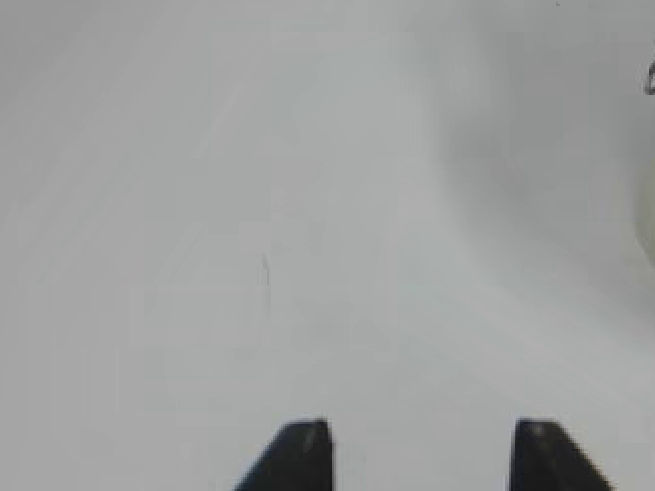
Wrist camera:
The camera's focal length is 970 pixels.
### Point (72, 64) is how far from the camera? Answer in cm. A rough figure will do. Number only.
53

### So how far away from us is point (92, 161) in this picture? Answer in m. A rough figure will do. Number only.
0.47

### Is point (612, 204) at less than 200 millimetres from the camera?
no

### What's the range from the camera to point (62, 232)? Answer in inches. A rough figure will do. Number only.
17

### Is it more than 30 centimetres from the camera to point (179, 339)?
yes

